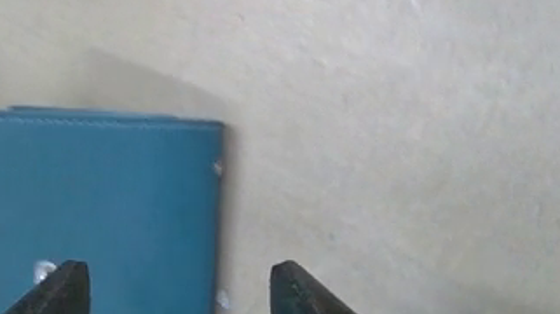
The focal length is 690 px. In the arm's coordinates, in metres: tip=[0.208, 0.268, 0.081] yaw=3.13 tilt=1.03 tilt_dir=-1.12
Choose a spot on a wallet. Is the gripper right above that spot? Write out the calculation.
Wallet: pixel (109, 191)
Where the gripper would land: (318, 253)
Gap right in the image ≈ -0.057 m
Gap up in the image ≈ 0.019 m
Image right, in the arm's axes = (cos(yaw), sin(yaw)) = (cos(3.13), sin(3.13)) = (-1.000, 0.012)
Image up, in the arm's axes = (-sin(yaw), cos(yaw)) = (-0.012, -1.000)
Move = gap right * image right + gap up * image up = -0.057 * (-1.000, 0.012) + 0.019 * (-0.012, -1.000) = (0.057, -0.020) m
New position = tip + move = (0.208, 0.268) + (0.057, -0.020) = (0.265, 0.248) m
Length of the move = sqrt(0.057^2 + (-0.020)^2) = 0.060 m
Lined up (within 0.02 m)? 0.060 >= 0.02, so no
